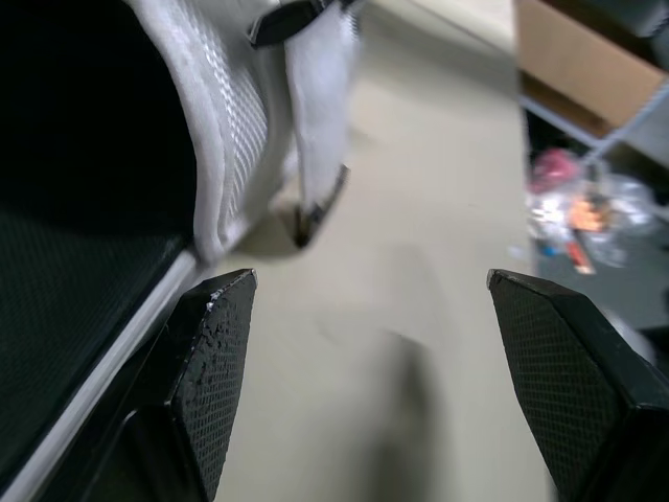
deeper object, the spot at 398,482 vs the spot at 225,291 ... the spot at 398,482
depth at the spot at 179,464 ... 6.0 cm
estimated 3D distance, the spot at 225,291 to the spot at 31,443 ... 3.7 cm
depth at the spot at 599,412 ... 6.0 cm
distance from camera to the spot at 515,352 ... 8.8 cm
